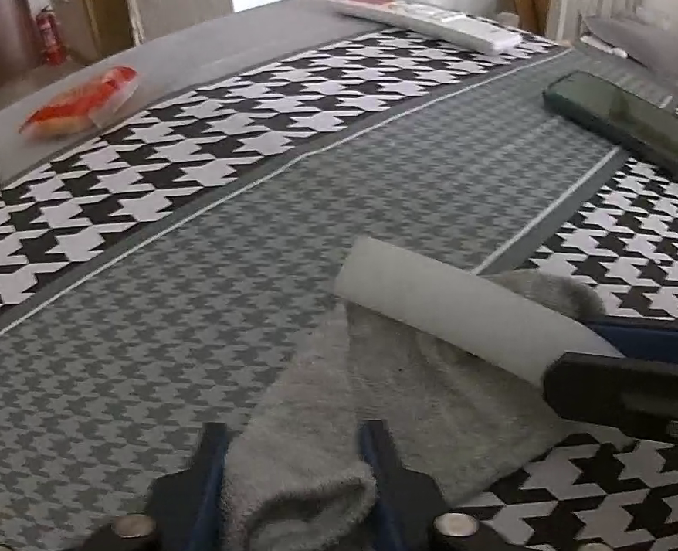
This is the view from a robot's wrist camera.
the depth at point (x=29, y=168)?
0.245 m
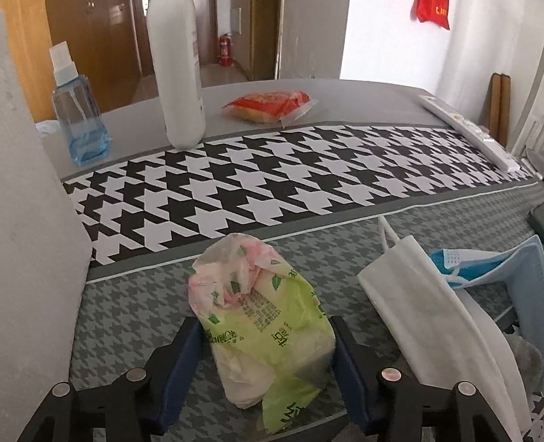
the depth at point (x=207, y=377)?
0.102 m
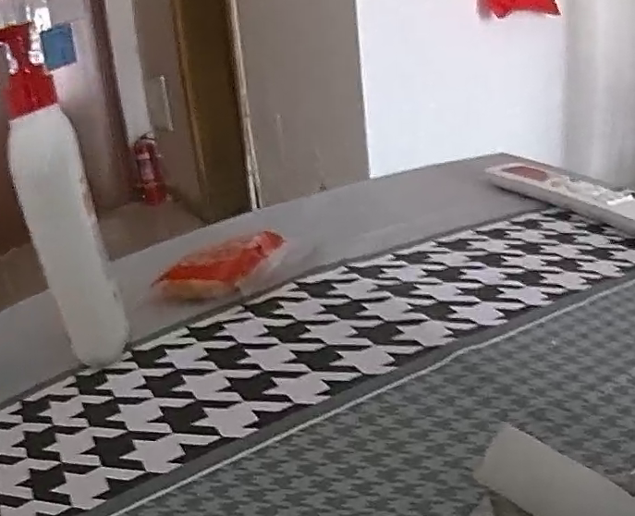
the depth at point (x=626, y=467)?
0.180 m
